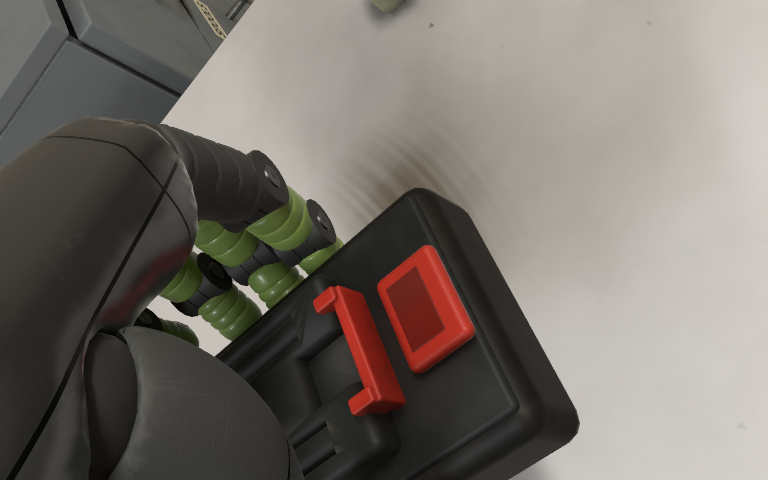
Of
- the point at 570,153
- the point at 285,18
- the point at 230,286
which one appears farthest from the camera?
the point at 285,18

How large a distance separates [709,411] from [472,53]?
0.189 m

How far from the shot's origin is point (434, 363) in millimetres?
161

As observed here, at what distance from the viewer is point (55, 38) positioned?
47.6 centimetres

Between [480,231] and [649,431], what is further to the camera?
[480,231]

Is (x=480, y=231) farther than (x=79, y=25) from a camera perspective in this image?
No

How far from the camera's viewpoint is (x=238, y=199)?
166 mm

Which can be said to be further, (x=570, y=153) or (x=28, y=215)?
(x=570, y=153)

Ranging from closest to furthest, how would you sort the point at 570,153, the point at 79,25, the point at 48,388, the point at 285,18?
the point at 48,388 → the point at 570,153 → the point at 285,18 → the point at 79,25

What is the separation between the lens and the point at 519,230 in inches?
11.74

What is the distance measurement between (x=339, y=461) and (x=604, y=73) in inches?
7.99

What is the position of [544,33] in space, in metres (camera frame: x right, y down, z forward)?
(0.071, -0.091, 0.319)

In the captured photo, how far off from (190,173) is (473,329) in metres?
0.068

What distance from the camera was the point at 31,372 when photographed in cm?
8.1

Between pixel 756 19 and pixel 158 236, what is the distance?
239 millimetres

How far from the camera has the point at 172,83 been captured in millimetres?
541

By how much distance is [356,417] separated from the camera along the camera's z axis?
16.3cm

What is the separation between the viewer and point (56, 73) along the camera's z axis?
492 mm

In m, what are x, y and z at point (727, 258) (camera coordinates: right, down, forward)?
(0.116, 0.006, 0.246)

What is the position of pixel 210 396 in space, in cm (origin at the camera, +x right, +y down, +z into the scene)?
(-2.4, 2.1, 10.0)

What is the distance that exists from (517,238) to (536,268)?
16 millimetres

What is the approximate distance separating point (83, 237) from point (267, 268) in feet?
0.361

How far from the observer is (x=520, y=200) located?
0.302 m
